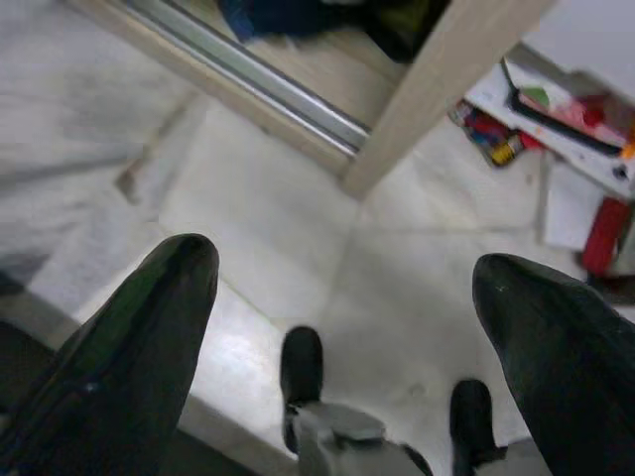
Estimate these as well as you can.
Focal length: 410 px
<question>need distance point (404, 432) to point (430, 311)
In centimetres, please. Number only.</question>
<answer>19.6</answer>
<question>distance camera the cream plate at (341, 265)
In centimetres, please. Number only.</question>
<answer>Not in this picture</answer>
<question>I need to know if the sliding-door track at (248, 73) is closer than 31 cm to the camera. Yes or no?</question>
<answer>No</answer>
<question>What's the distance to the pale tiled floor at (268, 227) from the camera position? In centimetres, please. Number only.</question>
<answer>65.9</answer>
